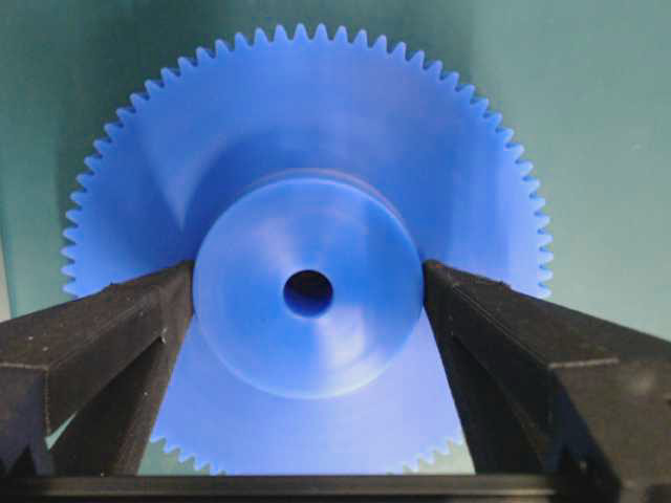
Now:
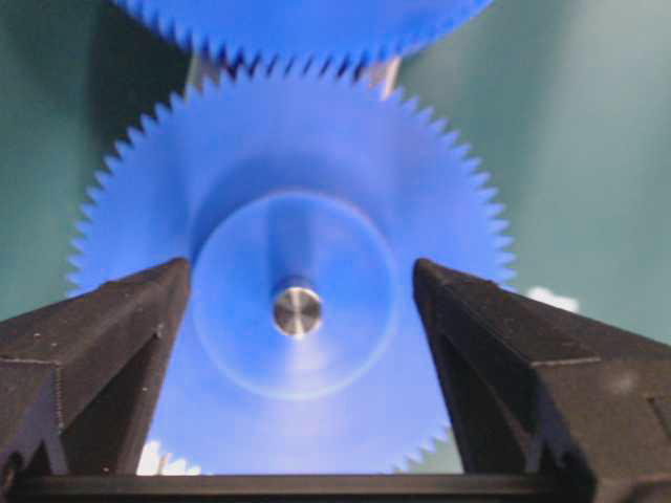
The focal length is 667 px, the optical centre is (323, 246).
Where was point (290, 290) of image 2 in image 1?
moved
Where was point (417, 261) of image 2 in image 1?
moved
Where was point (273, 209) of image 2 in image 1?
moved
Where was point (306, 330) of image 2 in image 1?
moved
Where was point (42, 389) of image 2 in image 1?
on the gripper
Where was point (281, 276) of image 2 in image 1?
moved
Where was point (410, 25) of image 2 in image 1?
out of view
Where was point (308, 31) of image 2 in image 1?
out of view
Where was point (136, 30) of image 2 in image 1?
out of view
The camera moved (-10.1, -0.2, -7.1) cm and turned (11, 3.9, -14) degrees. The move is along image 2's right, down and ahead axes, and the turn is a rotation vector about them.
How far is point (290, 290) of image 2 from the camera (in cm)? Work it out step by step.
Match in image 1: it moved, so can't triangulate
Depth ≈ 16.2 cm
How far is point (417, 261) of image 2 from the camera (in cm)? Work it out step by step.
Match in image 1: it moved, so can't triangulate
Depth ≈ 16.2 cm
